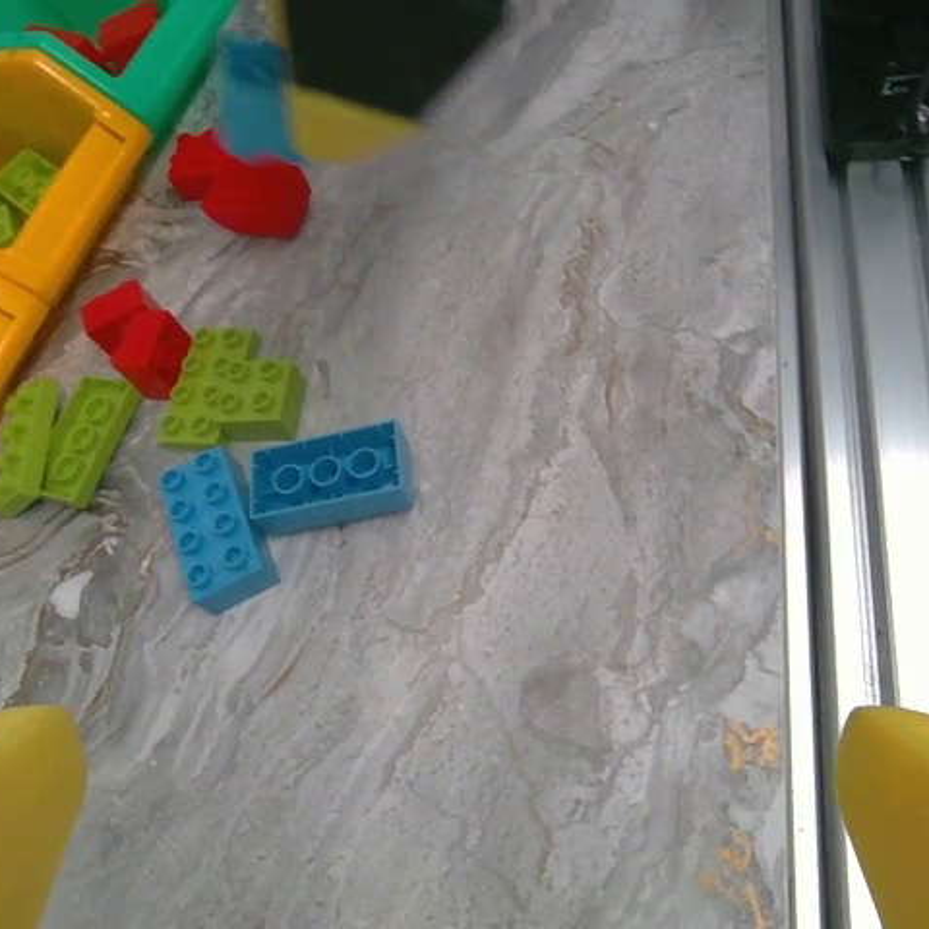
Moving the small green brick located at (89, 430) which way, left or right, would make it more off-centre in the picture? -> Left
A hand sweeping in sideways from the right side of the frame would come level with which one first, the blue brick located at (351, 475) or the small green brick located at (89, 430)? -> The blue brick
